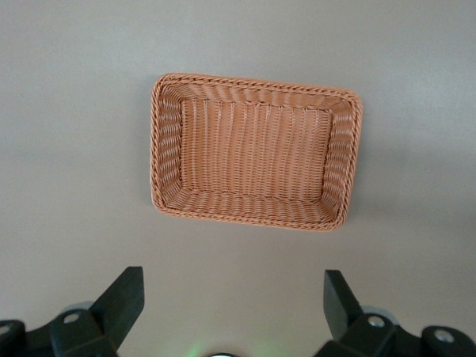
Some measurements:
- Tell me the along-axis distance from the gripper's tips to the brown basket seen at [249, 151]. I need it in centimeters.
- Roughly 41.9 centimetres.
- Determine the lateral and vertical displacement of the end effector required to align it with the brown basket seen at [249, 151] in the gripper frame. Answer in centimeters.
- Shift 0.3 centimetres to the right and 6.1 centimetres up.
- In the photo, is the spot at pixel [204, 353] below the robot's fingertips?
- Yes.
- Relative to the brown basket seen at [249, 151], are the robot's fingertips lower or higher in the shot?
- In the shot, the robot's fingertips appear lower than the brown basket seen at [249, 151].
